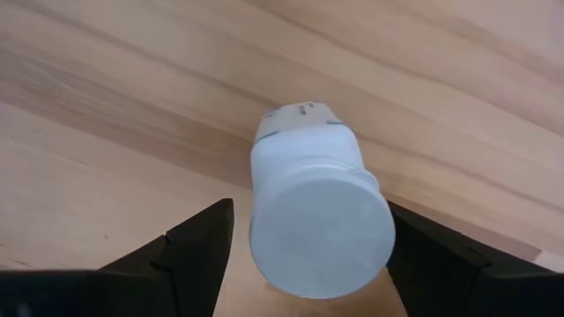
How far away does the small white bottle sit from the point where this was shot?
=> The camera is 0.078 meters from the small white bottle.
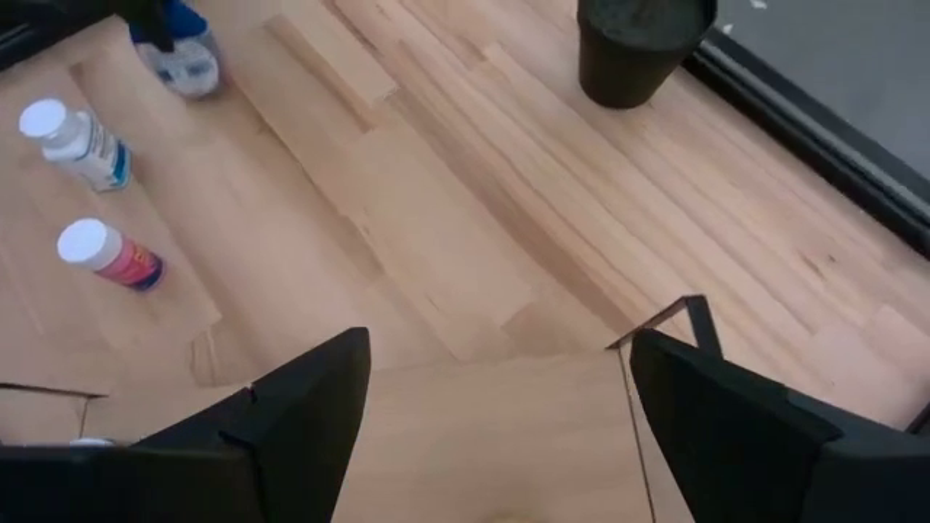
How far away does the white cap at <89, 240> sit from the point where this was shot?
=> The camera is 0.364 meters from the white cap at <89, 240>.
